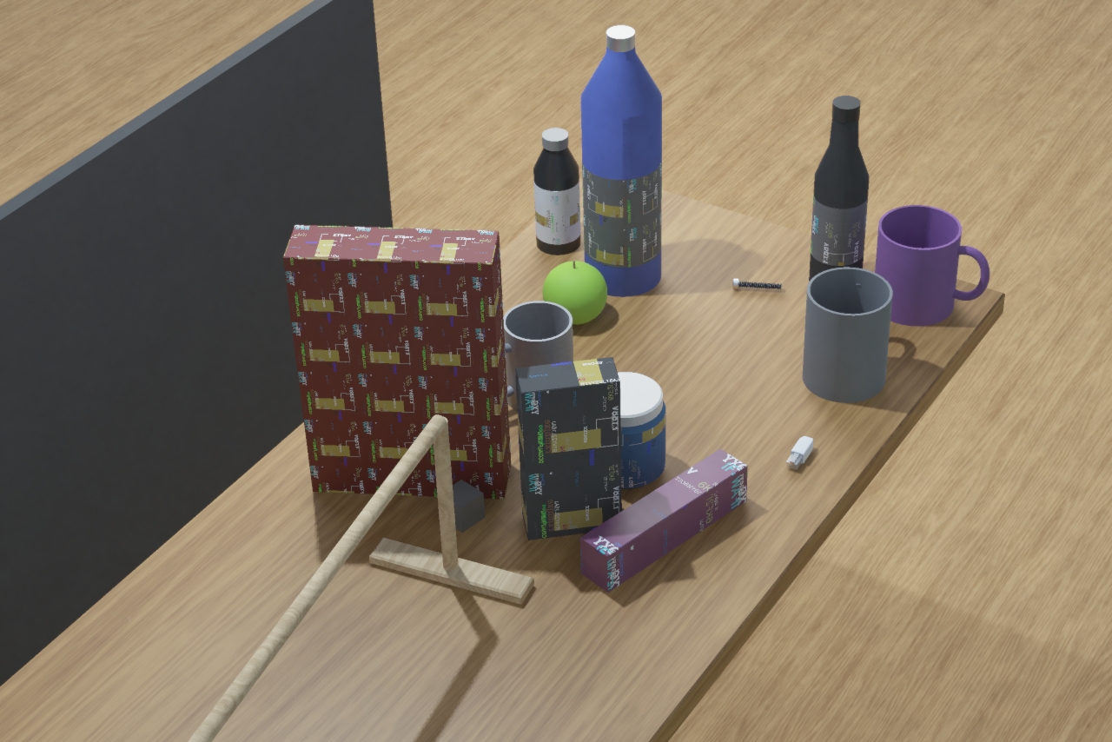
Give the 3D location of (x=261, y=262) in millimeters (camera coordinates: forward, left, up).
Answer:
(2629, 370, 136)

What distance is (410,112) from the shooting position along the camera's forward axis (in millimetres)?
4319

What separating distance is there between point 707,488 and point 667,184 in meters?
2.098

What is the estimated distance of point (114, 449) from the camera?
2.488 meters

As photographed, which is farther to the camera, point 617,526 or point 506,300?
point 506,300

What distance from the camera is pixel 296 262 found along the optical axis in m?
1.943

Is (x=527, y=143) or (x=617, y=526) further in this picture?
(x=527, y=143)

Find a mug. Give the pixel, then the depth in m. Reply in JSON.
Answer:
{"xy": [923, 263], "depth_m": 2.260}

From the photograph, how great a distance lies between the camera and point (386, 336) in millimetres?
1984

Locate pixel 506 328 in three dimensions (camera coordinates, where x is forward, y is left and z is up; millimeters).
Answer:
(2160, 52, 43)

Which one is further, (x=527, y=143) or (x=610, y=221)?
(x=527, y=143)

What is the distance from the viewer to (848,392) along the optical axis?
219.5cm

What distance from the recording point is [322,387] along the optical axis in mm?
2028

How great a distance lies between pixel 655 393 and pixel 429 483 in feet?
0.796

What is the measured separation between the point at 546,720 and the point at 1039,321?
2049 mm

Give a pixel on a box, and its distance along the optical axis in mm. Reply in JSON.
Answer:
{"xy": [663, 520], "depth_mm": 1990}

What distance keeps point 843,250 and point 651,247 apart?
212 mm

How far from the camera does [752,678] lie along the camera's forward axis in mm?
2993

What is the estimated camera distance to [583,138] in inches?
89.91
